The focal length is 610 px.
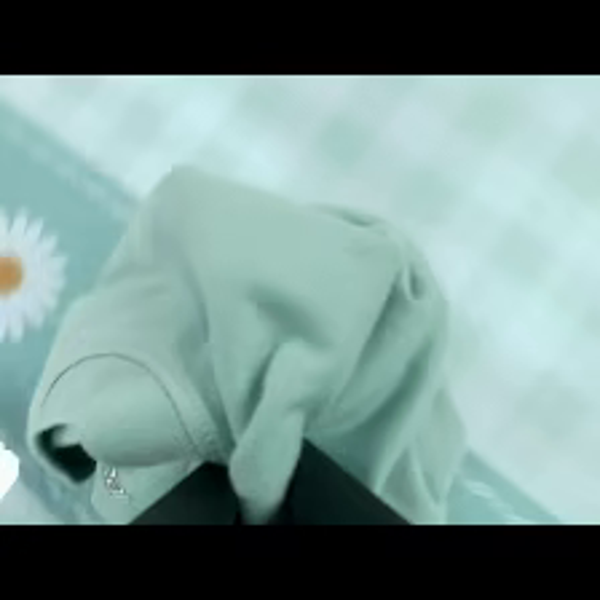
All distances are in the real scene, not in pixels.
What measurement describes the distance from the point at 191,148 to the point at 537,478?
368 millimetres

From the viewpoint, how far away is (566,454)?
42.2cm

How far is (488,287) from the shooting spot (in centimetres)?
44.6

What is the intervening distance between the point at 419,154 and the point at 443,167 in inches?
0.83

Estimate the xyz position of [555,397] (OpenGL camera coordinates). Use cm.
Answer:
(20.5, -4.5, -42.7)

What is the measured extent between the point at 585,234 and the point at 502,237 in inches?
2.13

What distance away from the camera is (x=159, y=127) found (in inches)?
20.70

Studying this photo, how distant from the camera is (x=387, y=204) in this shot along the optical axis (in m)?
0.471

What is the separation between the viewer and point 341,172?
48.2cm

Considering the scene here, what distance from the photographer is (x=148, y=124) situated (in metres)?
0.529

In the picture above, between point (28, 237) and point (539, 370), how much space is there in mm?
438

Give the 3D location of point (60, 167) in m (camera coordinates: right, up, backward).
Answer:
(-0.179, 0.149, -0.549)

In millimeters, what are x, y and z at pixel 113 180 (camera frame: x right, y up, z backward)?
(-127, 133, -534)

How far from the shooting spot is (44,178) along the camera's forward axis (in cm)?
55.3

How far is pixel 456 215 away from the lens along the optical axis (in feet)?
1.499

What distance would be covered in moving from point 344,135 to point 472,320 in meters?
0.175

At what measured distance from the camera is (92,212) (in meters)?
0.537

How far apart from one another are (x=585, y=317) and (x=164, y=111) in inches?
14.51
